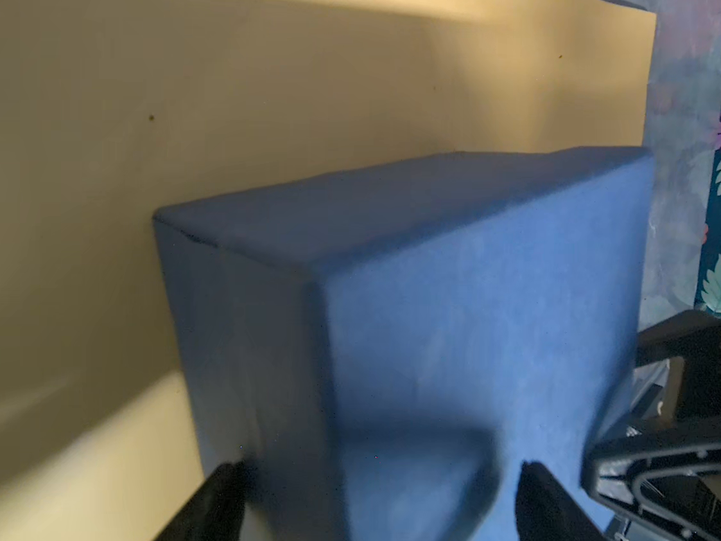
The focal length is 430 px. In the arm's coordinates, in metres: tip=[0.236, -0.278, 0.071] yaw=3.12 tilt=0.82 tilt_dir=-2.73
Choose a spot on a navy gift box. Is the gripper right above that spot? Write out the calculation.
Navy gift box: at (416, 392)
Spot straight below the gripper: (391, 483)
Error right in the picture ≈ -0.009 m (as if seen from straight overhead; perspective puts the point's pixel right of the landing spot)
Error up in the picture ≈ 0.029 m
Picture right, in the arm's axes = (cos(yaw), sin(yaw)) = (cos(3.12), sin(3.12)) = (-1.000, 0.022)
Picture up, in the arm's axes = (-sin(yaw), cos(yaw)) = (-0.022, -1.000)
Move = error right · picture right + error up · picture up = -0.009 · (-1.000, 0.022) + 0.029 · (-0.022, -1.000) = (0.008, -0.029) m
New position = tip + move = (0.236, -0.278) + (0.008, -0.029) = (0.244, -0.307) m
Distance to move = √(0.008² + (-0.029)²) = 0.030 m
Lined up (within 0.02 m)? 0.030 ≥ 0.02, so no
